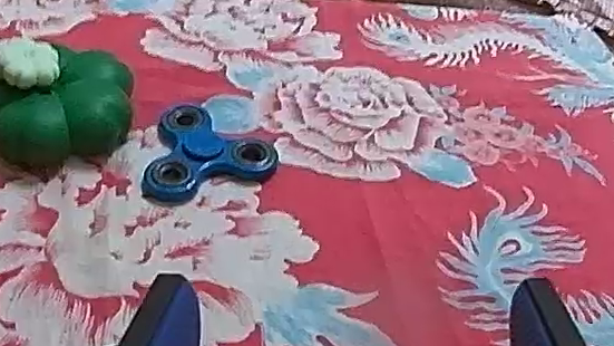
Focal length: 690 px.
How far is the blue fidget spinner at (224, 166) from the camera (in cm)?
36.5
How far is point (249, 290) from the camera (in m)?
0.295
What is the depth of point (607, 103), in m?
0.472
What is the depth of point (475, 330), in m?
0.296
